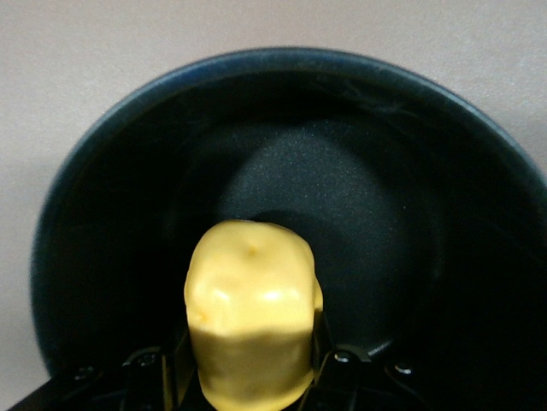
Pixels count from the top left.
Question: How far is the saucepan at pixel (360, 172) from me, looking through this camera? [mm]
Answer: 169 mm

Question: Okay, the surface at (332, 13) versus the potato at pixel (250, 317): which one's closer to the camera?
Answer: The potato at pixel (250, 317)

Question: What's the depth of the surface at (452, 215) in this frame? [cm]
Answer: 15.9 cm

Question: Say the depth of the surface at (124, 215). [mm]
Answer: 141 mm

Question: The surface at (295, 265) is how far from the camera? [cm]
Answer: 14.2 cm

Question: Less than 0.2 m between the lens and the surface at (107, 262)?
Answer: Yes

